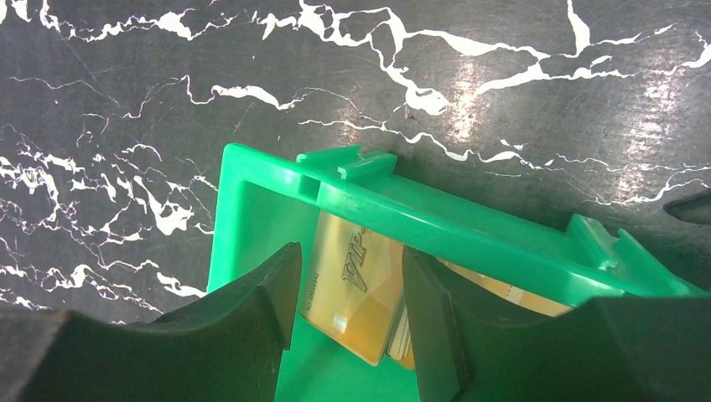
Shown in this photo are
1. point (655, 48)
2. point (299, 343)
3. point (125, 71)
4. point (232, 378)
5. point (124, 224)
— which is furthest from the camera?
point (124, 224)

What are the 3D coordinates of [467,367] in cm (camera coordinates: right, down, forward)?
(2.0, 3.0, 6.6)

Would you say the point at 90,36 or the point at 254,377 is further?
the point at 90,36

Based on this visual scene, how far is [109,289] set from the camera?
0.302m

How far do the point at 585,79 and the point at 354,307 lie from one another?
144 mm

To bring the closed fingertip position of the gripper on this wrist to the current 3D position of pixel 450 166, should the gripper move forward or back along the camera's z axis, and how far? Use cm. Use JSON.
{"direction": "forward", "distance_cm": 2.2}

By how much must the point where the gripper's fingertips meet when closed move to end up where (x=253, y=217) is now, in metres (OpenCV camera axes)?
(-0.034, -0.012, -0.001)

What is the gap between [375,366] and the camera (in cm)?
18.8

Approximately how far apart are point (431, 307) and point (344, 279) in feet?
0.312

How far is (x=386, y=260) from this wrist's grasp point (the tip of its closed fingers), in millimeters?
34

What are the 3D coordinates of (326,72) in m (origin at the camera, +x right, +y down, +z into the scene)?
(-0.015, -0.068, 0.186)

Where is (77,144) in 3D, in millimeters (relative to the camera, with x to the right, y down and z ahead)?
(-216, -47, 279)

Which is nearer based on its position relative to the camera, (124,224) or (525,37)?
(525,37)

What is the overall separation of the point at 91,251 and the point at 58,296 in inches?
3.30

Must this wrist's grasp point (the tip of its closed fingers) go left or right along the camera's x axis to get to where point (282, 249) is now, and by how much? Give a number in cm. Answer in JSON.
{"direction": "left", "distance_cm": 1.9}

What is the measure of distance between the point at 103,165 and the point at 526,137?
0.289m

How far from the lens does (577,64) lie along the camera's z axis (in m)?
0.143

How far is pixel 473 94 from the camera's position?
16.0 cm

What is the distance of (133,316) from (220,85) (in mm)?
209

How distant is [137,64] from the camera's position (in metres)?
0.237

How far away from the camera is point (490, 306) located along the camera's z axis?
7.9cm

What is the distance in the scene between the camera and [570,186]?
153 mm

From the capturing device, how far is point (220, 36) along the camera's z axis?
207 mm

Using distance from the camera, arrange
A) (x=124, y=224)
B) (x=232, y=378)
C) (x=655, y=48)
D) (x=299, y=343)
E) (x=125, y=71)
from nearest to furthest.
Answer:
(x=232, y=378) < (x=655, y=48) < (x=299, y=343) < (x=125, y=71) < (x=124, y=224)

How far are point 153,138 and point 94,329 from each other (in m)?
0.244

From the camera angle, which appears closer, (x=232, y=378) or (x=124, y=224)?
(x=232, y=378)

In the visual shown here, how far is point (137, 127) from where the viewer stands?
0.249 meters
